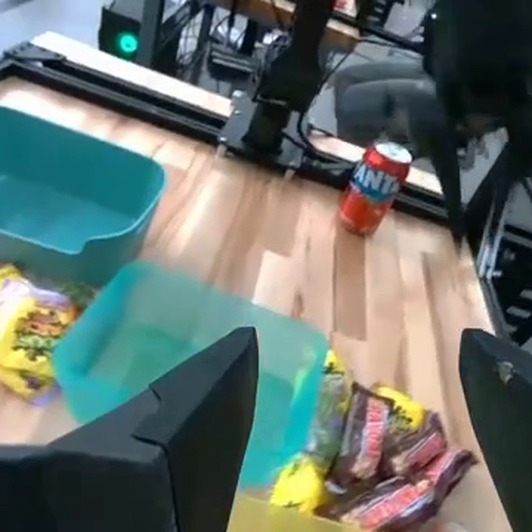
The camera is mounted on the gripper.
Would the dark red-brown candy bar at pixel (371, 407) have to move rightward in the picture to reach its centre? No.
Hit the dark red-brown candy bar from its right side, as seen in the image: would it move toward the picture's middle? Yes.
